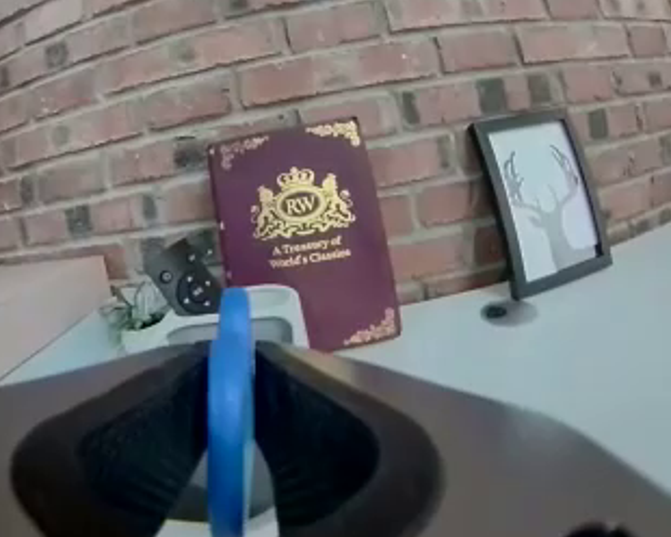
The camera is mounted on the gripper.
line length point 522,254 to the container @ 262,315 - 0.312 m
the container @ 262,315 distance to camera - 0.216 m
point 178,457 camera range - 0.087 m
